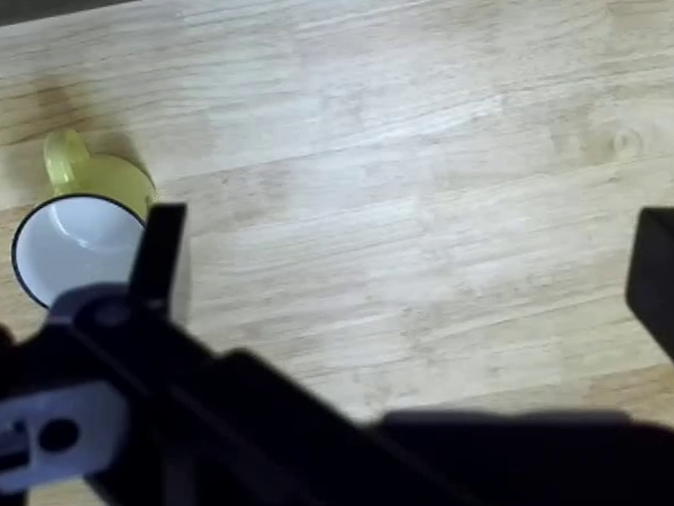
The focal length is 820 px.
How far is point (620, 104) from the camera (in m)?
0.618
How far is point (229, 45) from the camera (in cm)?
58.6
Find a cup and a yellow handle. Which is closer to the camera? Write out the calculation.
Cup: pixel (79, 234), depth ≈ 62.2 cm
Yellow handle: pixel (63, 150), depth ≈ 54.2 cm
Comparison: 54.2 < 62.2
Closer: yellow handle
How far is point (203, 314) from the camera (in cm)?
67.0
